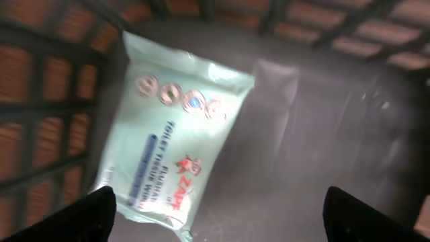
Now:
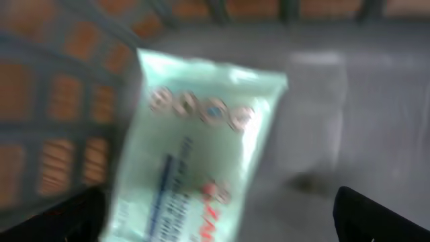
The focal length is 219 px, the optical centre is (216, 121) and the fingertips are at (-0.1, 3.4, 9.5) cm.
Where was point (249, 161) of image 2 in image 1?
[219, 145]
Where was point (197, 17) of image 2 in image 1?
[187, 12]
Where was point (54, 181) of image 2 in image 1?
[48, 153]
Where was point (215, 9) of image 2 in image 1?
[205, 12]
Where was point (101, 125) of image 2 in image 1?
[85, 102]
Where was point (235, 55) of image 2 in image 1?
[212, 51]
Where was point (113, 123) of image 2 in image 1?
[95, 99]
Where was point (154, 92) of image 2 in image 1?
[142, 78]
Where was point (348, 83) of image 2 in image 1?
[297, 90]
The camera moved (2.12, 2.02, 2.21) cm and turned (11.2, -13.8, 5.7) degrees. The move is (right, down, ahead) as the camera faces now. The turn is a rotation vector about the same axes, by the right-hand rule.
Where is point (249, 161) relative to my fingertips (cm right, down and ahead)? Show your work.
In image 1: (219, 145)
Lens distortion: small
Corrected for the turn = (219, 145) rotated by (-11.2, 13.8, -5.7) degrees = (279, 188)
Shift in x = 279 - 249 = 30 px
Pixels from centre = 279 - 216 = 63 px
Depth = (focal length * move right - pixels from centre * move ahead) / shift = (219 * 2.12 - 63 * 2.21) / 30 = (464.28 - 139.23) / 30 = 325.05 / 30 = 10.8 cm
Right of the camera = (x - centre x) * depth / focal length = (249 - 216) * 10.8 / 219 = 1.6 cm
Down from the camera = (y - centre y) * depth / focal length = (161 - 121) * 10.8 / 219 = 2.0 cm
Offset = (right, down, depth) - fingertips = (1.6, 2.0, 10.8) - (-0.1, 3.4, 9.5) = (1.7, -1.4, 1.3) cm
Between the fingers? no
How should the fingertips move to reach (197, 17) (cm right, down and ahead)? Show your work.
In image 1: (187, 12)
Lens distortion: small
Corrected for the turn = (187, 12) rotated by (-11.2, 13.8, -5.7) degrees = (232, 62)
Shift in y = 62 - 17 = 45 px
Pixels from centre = 62 - 121 = -59 px
Depth = (focal length * move down - pixels from centre * move ahead) / shift = (219 * 2.02 - (-59) * 2.21) / 45 = (442.38 - (-130.39)) / 45 = 572.77 / 45 = 12.7 cm
Right of the camera = (x - centre x) * depth / focal length = (197 - 216) * 12.7 / 219 = -1.1 cm
Down from the camera = (y - centre y) * depth / focal length = (17 - 121) * 12.7 / 219 = -6.0 cm
Offset = (right, down, depth) - fingertips = (-1.1, -6.0, 12.7) - (-0.1, 3.4, 9.5) = (-1.0, -9.4, 3.2) cm
Between the fingers? no
